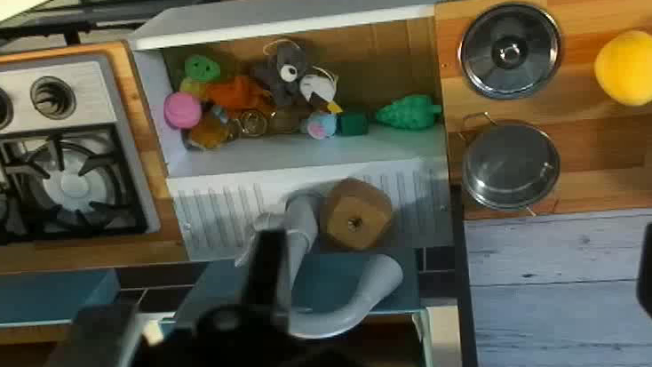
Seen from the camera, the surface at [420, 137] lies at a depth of 78.2 cm.
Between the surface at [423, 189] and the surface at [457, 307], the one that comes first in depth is the surface at [457, 307].
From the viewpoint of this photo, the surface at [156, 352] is 11.3 cm away.
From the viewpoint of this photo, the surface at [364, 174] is 75.0 cm away.
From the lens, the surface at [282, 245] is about 14.6 cm away.
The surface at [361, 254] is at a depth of 71.8 cm.
